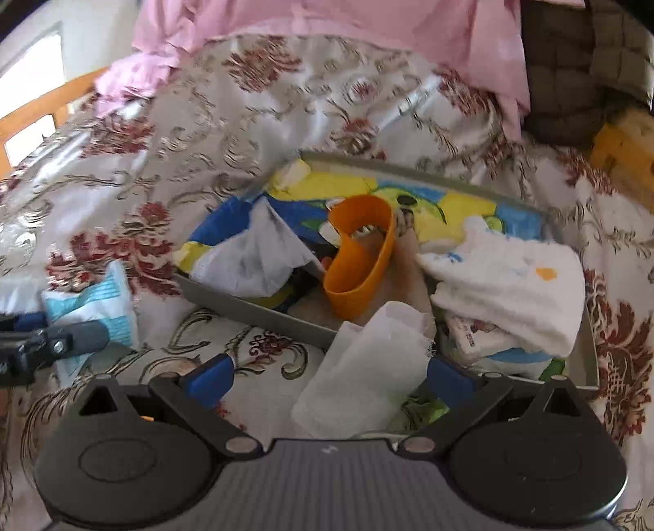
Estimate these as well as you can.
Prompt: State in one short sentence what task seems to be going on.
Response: A gripper seems to be picking up or sorting items in a tray on a bed.

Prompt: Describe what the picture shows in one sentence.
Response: A black gripper faces a shallow grey-rimmed tray holding an orange ring-shaped object, several pale cloths and a small packet, set on a patterned bedspread with pink fabric behind it.

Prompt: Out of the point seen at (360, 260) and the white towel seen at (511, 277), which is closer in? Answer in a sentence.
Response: Of the white towel seen at (511, 277) and the point seen at (360, 260), the one nearer the lens is the white towel.

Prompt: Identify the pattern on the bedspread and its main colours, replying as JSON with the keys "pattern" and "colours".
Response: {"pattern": "floral with curling scrolls", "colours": ["dark red", "beige", "off-white"]}

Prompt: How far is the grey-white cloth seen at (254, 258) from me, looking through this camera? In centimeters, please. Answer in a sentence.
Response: The camera is separated from the grey-white cloth seen at (254, 258) by 20.9cm.

